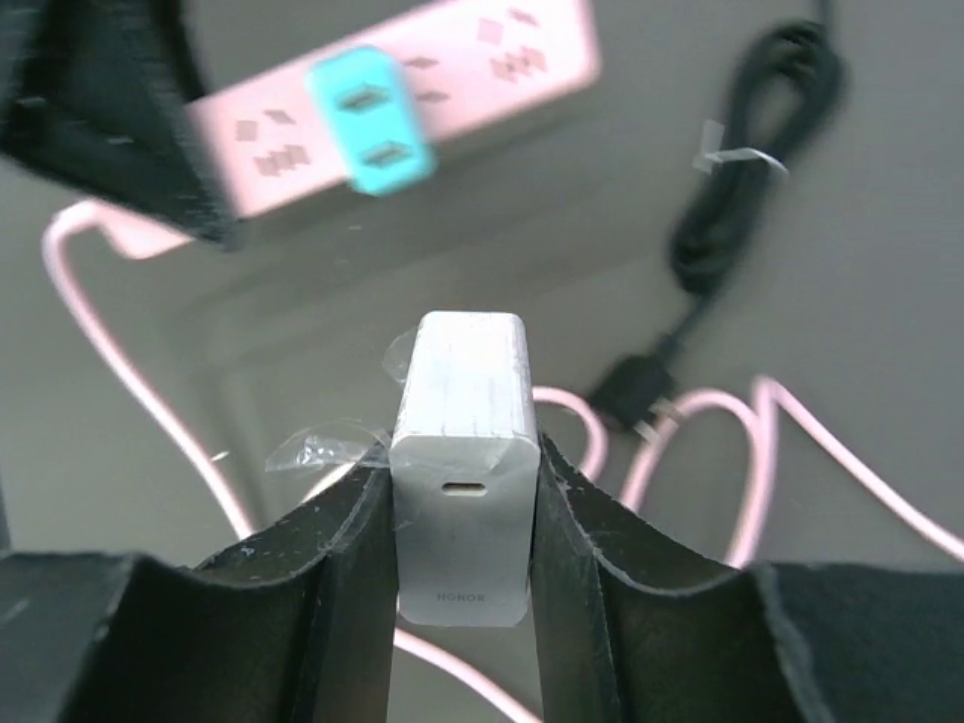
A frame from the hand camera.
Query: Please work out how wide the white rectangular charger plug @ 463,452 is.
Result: 1.1 inches
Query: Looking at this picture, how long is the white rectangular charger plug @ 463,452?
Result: 2.9 inches
